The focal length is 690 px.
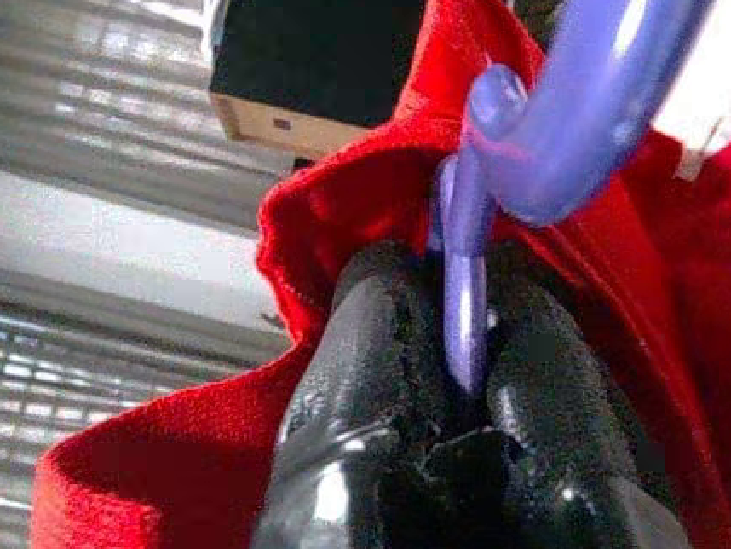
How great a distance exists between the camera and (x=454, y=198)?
2.67 inches

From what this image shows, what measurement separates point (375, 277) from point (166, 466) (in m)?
0.035

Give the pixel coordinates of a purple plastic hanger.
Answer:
[614, 23]

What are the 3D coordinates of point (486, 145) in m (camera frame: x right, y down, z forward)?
(0.010, -0.011, 0.057)

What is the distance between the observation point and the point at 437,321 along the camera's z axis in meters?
0.071

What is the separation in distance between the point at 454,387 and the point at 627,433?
0.016 metres

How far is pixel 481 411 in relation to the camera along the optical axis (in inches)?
2.60

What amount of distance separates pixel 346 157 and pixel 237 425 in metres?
0.037

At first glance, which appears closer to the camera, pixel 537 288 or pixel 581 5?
pixel 581 5

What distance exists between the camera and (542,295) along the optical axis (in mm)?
74

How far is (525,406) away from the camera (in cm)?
6.2

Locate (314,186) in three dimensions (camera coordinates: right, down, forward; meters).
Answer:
(-0.007, -0.012, 0.093)

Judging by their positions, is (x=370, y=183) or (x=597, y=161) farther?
(x=370, y=183)

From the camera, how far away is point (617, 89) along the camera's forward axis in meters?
0.047

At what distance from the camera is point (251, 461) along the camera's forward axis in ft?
0.300

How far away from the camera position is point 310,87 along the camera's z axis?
84.7 centimetres

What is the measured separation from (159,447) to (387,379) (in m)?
0.037

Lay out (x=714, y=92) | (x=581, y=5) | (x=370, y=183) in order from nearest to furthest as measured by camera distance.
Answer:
(x=581, y=5) < (x=370, y=183) < (x=714, y=92)
